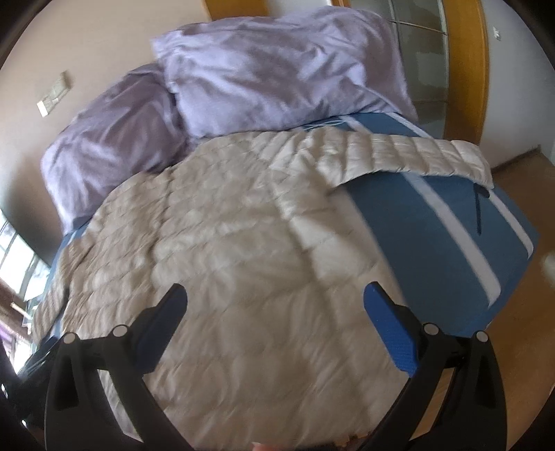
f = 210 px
Work out how far pixel [417, 255] is from the bed near [434, 222].
Answer: ~6.0 cm
Work out how far pixel [203, 177] is from pixel [404, 197].
Answer: ~33.7 cm
Work out how far pixel [342, 354] is from pixel [332, 162].
Answer: ~24.4 cm
Work out how far pixel [373, 221] is from pixel [389, 224].
Answer: ~2.0 cm
